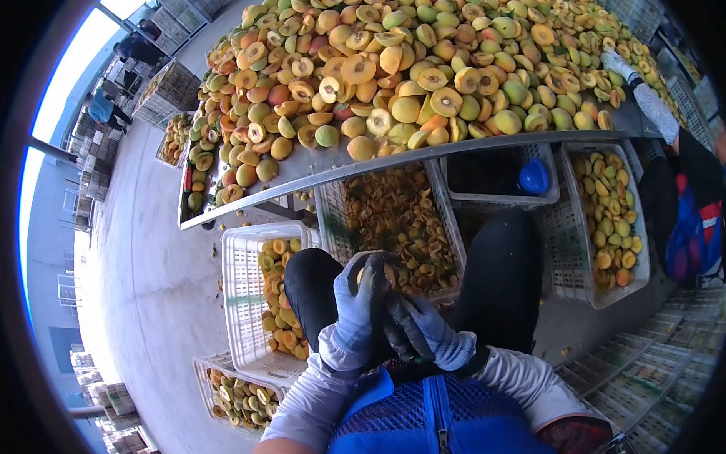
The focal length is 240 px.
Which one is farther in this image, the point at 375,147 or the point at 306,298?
the point at 375,147

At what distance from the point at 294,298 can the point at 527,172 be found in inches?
26.70

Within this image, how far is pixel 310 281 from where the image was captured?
45.0cm

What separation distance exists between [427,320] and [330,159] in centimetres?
41.5

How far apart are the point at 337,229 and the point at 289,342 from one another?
0.522 meters

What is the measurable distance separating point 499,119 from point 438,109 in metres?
0.135

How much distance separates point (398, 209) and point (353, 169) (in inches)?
14.95

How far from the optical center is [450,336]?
264 millimetres

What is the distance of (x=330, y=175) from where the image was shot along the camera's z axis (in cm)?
47.0

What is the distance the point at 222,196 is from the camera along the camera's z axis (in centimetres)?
56.0

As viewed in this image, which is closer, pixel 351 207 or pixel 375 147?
pixel 375 147

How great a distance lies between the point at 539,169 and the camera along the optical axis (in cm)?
49.9

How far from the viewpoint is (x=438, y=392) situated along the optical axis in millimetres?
211

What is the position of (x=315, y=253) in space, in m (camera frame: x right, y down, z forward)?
(-0.097, 0.054, 0.474)

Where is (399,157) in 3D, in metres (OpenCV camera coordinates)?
(0.069, -0.135, 0.438)

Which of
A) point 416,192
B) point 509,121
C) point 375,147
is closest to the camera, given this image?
point 509,121

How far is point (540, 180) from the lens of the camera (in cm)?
50.7

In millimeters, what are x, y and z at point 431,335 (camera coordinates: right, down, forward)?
(81, 131, 254)

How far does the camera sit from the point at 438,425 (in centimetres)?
17.4

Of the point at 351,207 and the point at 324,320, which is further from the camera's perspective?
the point at 351,207

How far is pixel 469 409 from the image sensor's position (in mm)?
183

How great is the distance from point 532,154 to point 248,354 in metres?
1.289

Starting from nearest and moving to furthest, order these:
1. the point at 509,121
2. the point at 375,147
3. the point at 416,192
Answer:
1. the point at 509,121
2. the point at 375,147
3. the point at 416,192
